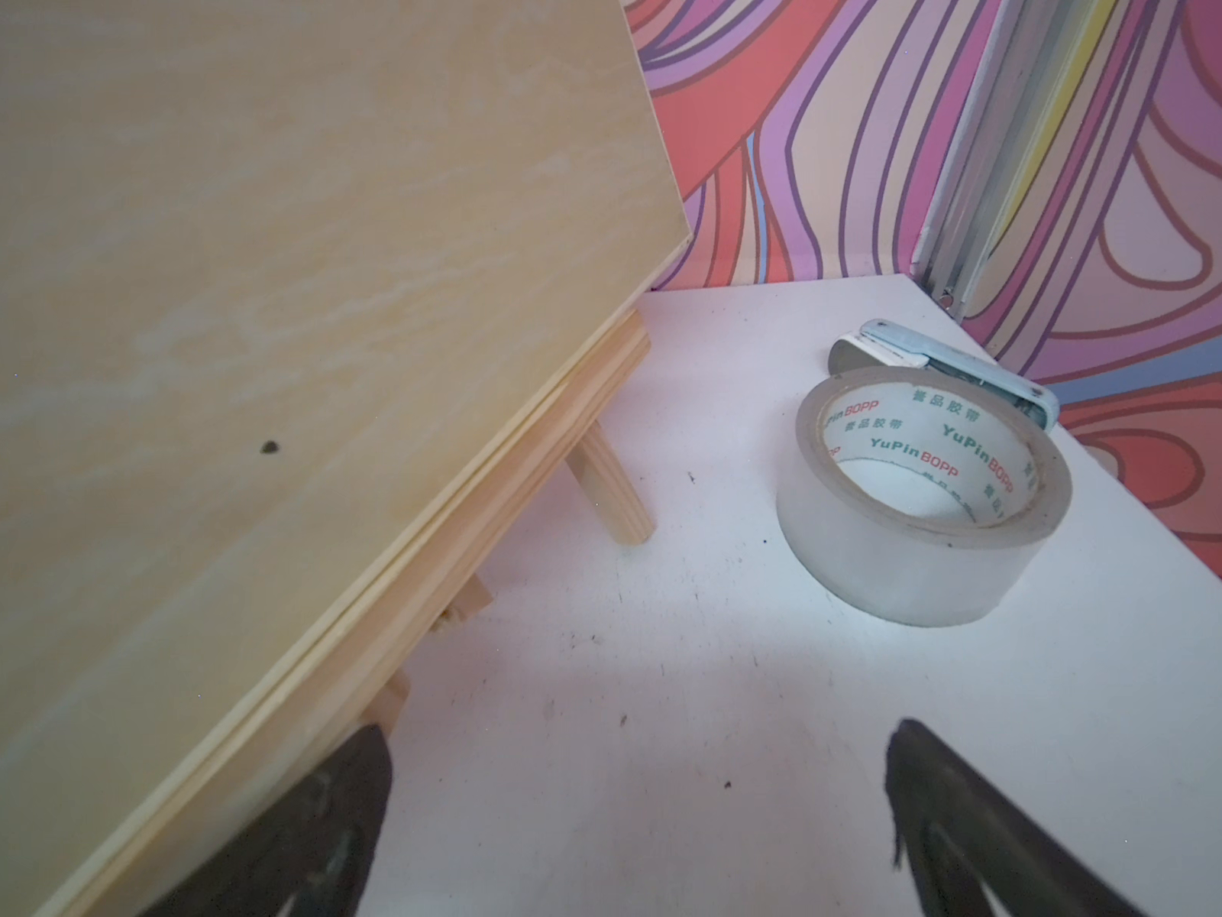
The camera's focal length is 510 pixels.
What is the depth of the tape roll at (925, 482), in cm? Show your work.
Physical size ≈ 11.0 cm
Opposite edges: (842, 598), (979, 388)
Size in the image = √((979 − 842)² + (598 − 388)²) = 251 px
Depth = focal length × physical size / size in the image = 510 × 11.0 / 251 = 22.4 cm
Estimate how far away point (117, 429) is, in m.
0.079
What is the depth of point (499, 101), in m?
0.144
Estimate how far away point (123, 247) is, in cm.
8.0
